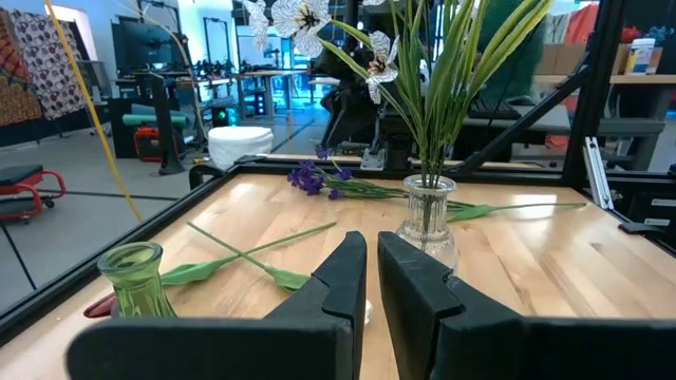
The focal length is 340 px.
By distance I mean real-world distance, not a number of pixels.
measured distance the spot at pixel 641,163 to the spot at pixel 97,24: 6.41 m
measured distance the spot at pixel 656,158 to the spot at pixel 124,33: 5.33 m
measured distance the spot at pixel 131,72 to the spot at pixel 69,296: 4.50 m
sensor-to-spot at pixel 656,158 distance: 2.67 m
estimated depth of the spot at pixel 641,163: 2.58 m
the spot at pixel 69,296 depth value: 0.37 m
